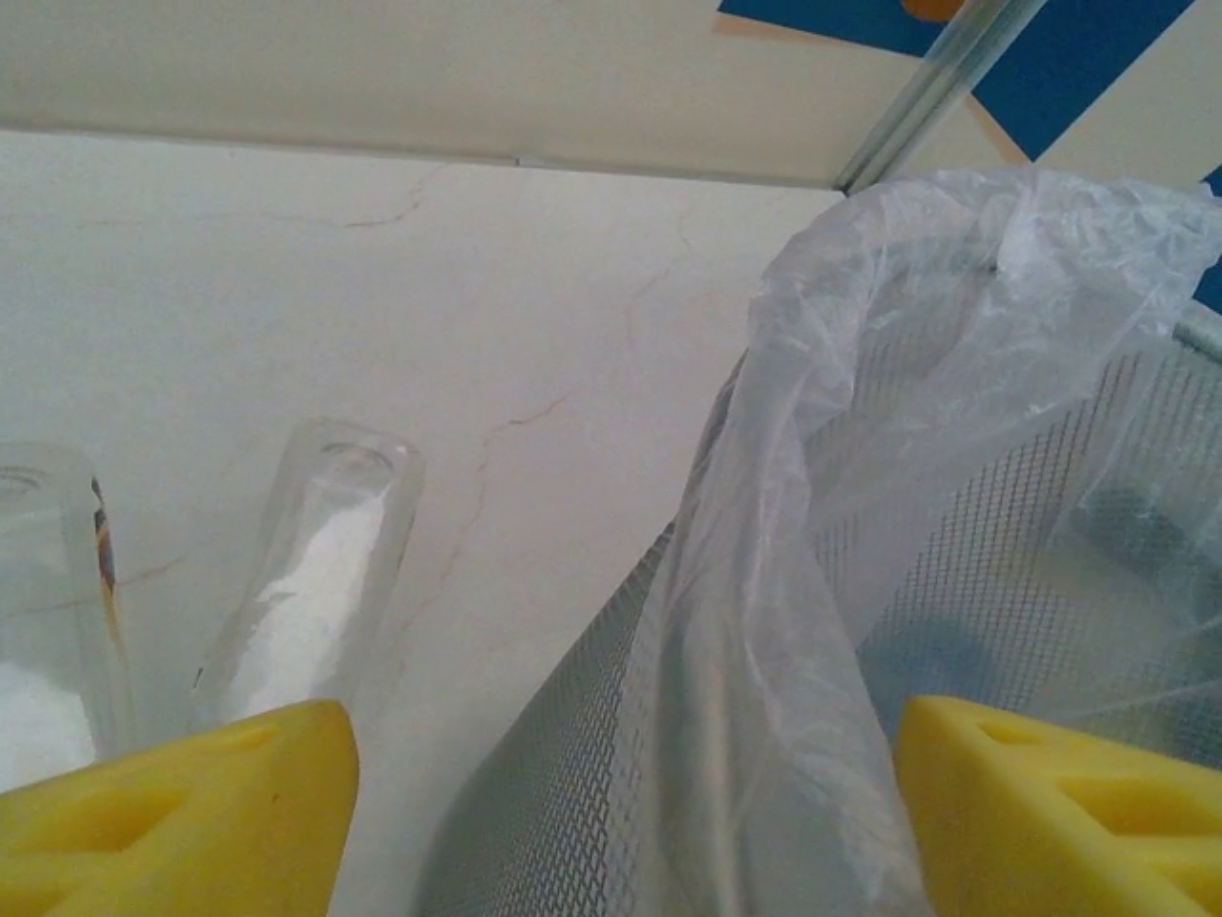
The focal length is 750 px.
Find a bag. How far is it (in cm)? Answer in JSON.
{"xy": [898, 325], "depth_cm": 15.8}
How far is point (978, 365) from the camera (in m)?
0.172
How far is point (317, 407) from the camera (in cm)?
40.0
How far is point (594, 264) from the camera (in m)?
0.553
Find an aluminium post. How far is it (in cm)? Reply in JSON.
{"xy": [936, 86], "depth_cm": 70.8}
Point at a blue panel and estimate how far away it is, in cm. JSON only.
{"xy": [1089, 77], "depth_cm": 62.2}
